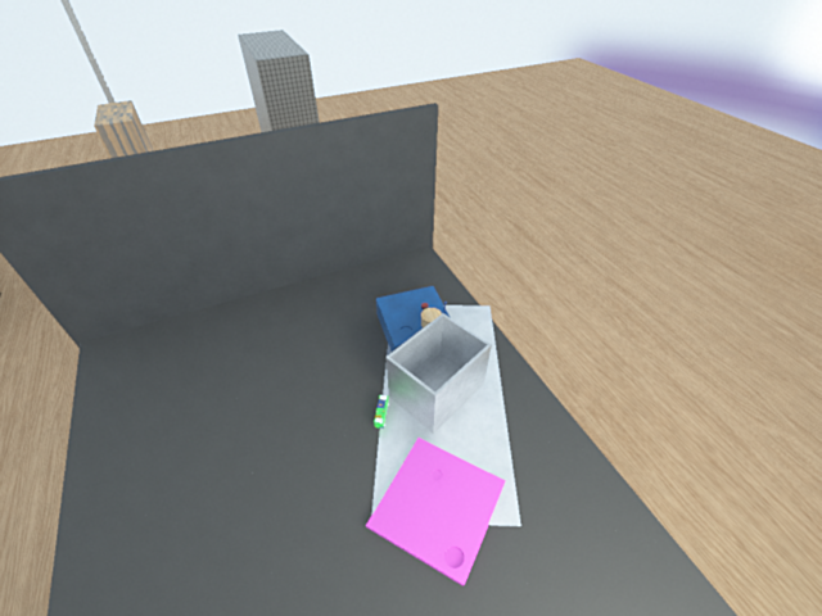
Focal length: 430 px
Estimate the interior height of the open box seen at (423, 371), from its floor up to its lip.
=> roughly 147 mm
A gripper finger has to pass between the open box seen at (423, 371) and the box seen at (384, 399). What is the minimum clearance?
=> roughly 11 mm
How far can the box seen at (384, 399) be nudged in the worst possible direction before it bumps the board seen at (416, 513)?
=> roughly 84 mm
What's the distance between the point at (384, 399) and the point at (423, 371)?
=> roughly 139 mm
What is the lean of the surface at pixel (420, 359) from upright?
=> roughly 0°
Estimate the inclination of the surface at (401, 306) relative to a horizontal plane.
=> roughly 0°
